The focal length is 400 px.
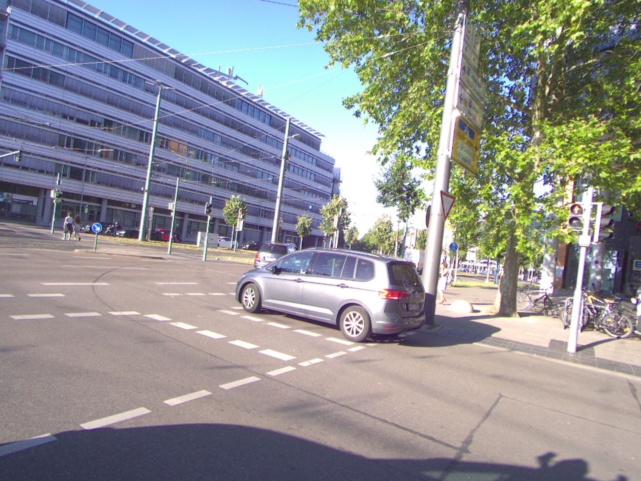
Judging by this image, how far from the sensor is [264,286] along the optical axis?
8588 mm

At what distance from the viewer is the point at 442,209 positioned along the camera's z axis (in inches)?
389

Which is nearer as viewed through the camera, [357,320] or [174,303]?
[357,320]

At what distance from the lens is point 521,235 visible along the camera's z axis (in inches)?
422

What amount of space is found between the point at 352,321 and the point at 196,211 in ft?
191

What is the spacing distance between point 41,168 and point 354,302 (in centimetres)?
5100

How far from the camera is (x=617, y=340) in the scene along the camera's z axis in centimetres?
1038

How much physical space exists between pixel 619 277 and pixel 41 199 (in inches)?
2360

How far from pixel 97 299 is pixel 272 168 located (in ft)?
225

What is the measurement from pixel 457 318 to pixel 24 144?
5075 centimetres

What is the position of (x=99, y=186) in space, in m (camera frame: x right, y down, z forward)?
(-27.56, -6.42, 50.50)

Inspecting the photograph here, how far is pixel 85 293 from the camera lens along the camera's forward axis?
875cm

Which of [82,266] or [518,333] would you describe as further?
[82,266]

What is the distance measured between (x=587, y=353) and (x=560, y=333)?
6.78ft

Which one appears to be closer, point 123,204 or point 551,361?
point 551,361

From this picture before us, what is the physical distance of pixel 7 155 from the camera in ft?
143

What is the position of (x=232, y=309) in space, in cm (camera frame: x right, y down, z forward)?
(-203, 154, 917)

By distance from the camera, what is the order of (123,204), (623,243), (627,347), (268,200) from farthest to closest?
(268,200), (123,204), (623,243), (627,347)

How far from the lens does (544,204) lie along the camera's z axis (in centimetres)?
1117

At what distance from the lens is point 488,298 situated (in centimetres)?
2059

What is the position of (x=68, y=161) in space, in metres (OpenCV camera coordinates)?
(-29.68, -8.95, 47.74)

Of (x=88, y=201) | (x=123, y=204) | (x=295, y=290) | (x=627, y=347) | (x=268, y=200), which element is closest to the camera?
(x=295, y=290)

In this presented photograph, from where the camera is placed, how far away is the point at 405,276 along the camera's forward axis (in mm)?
7088
